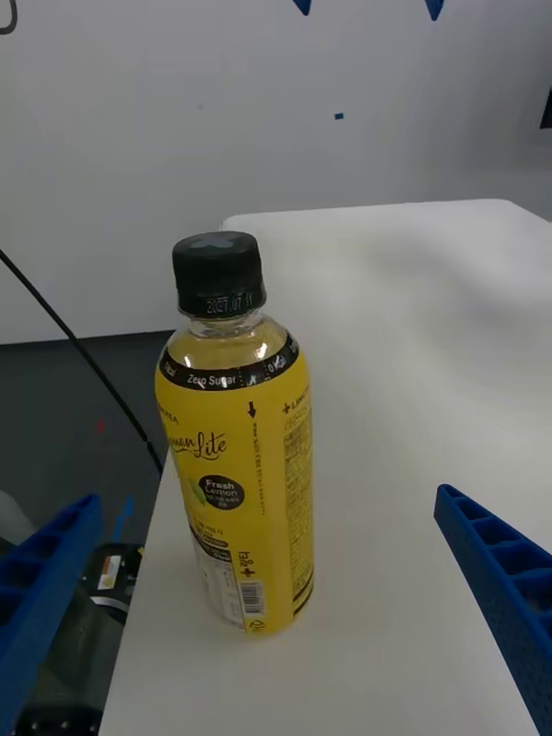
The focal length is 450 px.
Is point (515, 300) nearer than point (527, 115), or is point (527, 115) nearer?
point (515, 300)

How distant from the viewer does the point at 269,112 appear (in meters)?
1.55

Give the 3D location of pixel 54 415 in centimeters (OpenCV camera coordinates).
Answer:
(-77.3, 15.7, 160.5)

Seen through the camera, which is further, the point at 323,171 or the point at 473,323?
the point at 323,171

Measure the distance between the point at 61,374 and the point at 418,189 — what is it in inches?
62.55

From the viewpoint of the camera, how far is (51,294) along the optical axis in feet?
6.09

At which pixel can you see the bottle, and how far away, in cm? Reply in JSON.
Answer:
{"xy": [236, 454], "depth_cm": 16.5}

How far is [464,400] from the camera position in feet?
1.33

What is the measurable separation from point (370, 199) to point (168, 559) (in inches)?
67.56

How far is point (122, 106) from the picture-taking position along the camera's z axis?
151.4 centimetres

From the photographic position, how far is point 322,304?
0.58 meters

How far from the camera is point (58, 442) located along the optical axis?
4.882ft

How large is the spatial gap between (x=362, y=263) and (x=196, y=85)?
1.20 metres

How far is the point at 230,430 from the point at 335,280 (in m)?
0.52

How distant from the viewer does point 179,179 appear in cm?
165.6

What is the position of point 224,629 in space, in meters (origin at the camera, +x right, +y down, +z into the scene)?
(-0.025, 0.140, 0.244)

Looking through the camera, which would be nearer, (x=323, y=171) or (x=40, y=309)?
(x=323, y=171)

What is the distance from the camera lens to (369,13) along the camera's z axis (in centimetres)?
142.4
